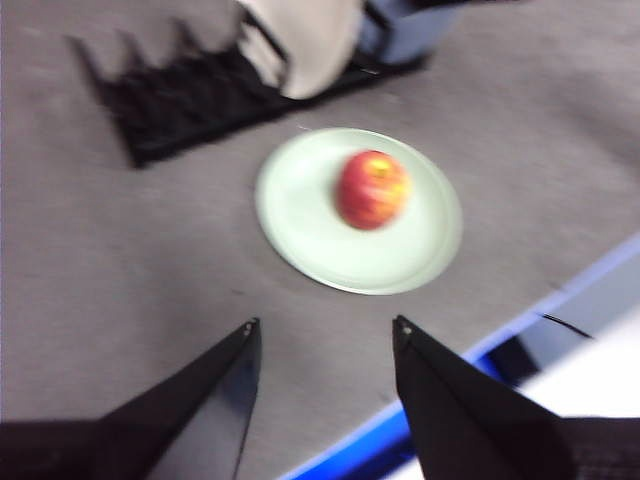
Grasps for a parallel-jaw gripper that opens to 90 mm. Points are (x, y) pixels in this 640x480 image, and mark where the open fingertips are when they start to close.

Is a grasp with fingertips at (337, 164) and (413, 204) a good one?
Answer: Yes

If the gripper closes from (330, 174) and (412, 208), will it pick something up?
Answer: Yes

